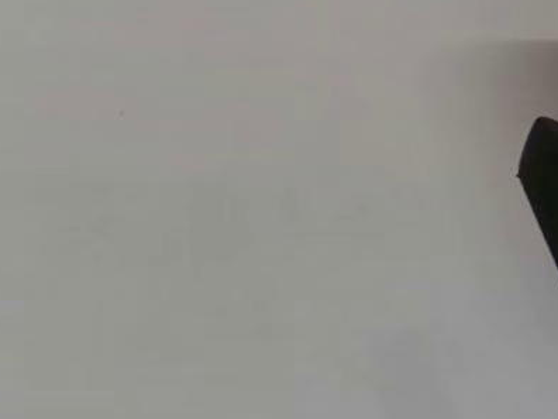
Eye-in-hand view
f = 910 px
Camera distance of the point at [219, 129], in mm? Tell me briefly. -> About 420 millimetres.
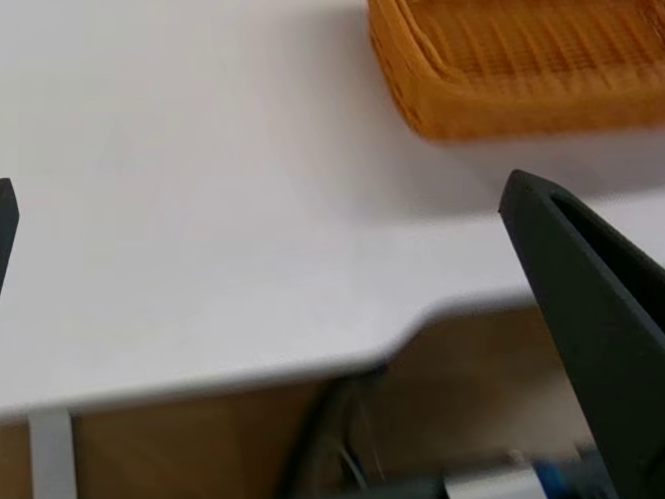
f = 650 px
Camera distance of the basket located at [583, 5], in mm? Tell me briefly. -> About 552 millimetres.
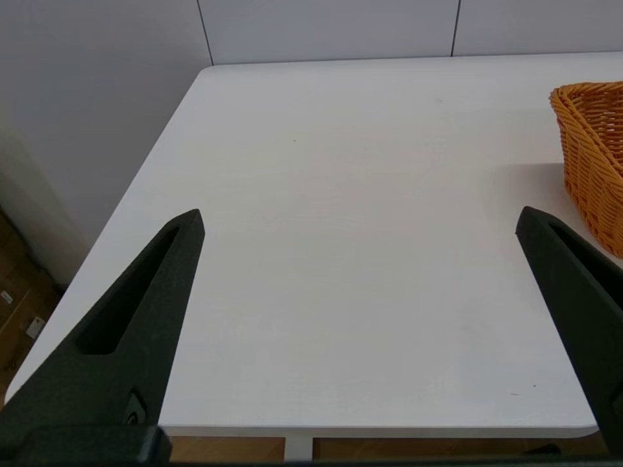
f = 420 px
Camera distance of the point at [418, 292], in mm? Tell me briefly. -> About 337 millimetres.
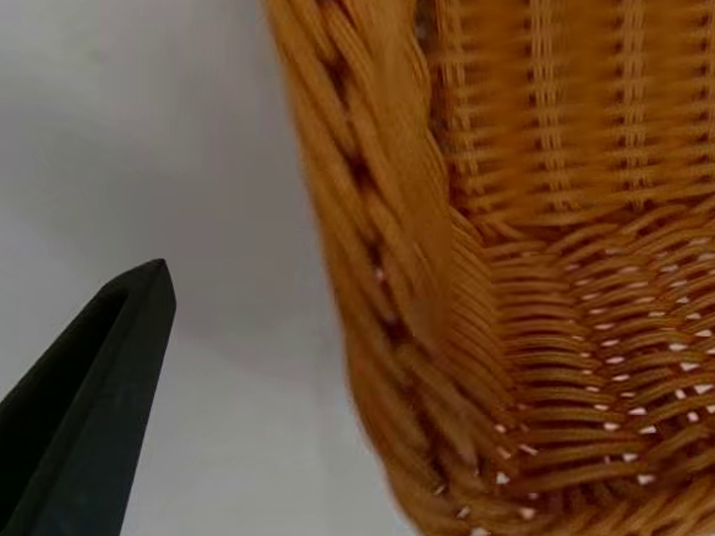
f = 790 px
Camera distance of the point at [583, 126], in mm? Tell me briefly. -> About 201 millimetres.
